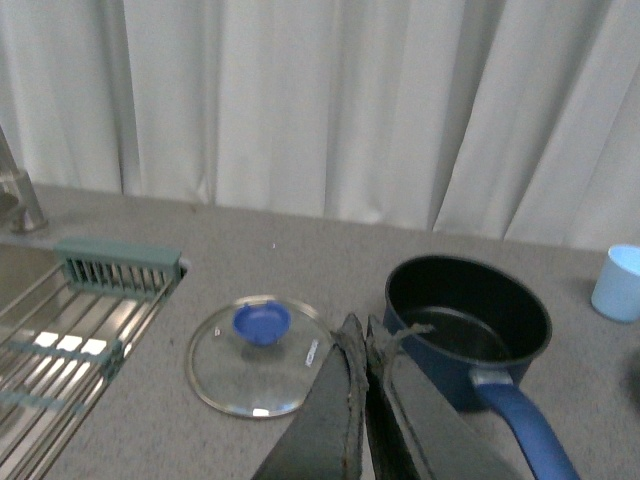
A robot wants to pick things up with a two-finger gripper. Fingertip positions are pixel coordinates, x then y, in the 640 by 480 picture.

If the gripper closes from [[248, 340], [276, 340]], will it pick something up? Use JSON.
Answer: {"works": false, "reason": "too_narrow"}

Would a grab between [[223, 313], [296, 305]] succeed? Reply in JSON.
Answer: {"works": false, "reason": "misses"}

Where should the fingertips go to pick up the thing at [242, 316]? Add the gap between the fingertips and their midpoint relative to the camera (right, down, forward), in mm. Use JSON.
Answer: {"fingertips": [[223, 344], [299, 339]], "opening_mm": 82, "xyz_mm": [-63, 105, 438]}

